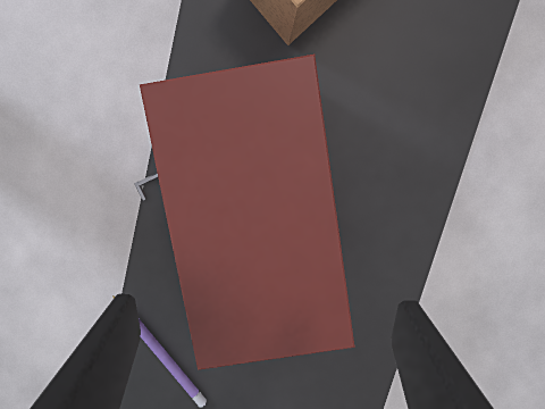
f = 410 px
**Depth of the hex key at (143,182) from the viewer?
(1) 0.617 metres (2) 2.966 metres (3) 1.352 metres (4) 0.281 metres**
(4) 0.281 metres

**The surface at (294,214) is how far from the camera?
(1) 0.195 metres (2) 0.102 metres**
(1) 0.195 metres

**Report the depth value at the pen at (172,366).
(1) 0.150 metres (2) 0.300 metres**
(2) 0.300 metres

